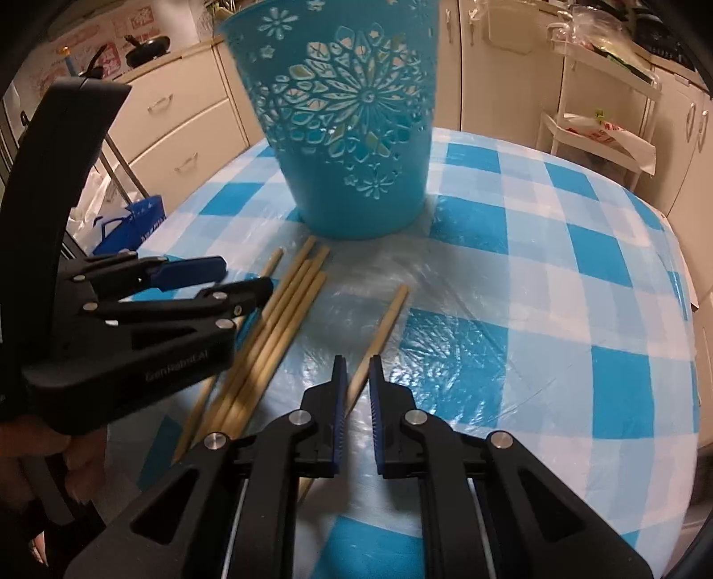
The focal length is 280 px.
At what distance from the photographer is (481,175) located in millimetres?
215

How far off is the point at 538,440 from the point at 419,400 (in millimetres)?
63

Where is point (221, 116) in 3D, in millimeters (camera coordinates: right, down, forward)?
(-678, -901, 1011)

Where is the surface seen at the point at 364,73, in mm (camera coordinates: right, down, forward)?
(3, -98, 89)

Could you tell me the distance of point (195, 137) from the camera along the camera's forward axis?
0.936 meters

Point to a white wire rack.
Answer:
(599, 148)

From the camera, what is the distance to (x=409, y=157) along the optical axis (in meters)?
0.140

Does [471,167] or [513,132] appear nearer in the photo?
[471,167]

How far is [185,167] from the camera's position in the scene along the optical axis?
943 mm

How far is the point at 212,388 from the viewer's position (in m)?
0.131

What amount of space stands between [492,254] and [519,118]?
0.930 metres

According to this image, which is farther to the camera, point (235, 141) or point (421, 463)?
point (235, 141)

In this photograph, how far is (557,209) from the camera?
0.588ft

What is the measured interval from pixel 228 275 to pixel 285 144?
0.100 metres

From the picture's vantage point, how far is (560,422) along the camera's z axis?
0.314 ft

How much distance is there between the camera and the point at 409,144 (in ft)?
0.433

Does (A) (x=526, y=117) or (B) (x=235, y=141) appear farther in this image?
(B) (x=235, y=141)
